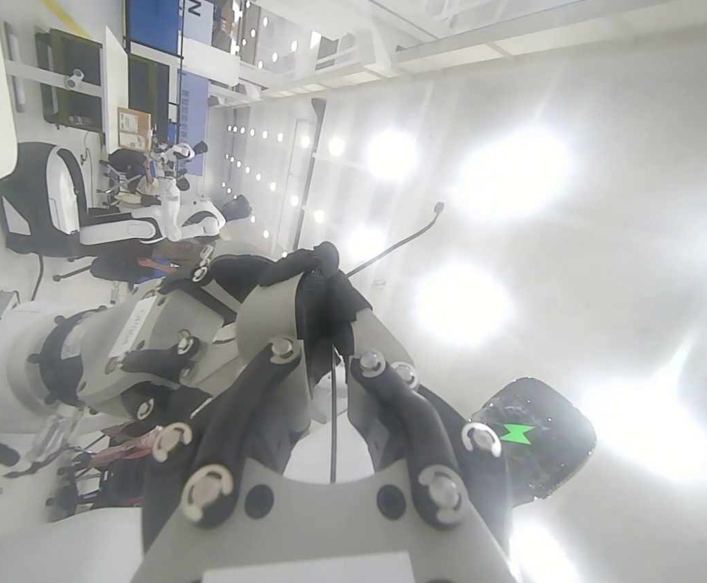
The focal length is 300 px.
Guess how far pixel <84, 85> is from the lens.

1.44 meters.

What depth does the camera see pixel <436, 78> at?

4.51 meters.

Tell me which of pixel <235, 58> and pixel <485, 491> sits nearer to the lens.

Pixel <485, 491>.

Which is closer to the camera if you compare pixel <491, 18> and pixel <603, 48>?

Pixel <603, 48>.

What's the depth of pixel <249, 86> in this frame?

6.05 meters.

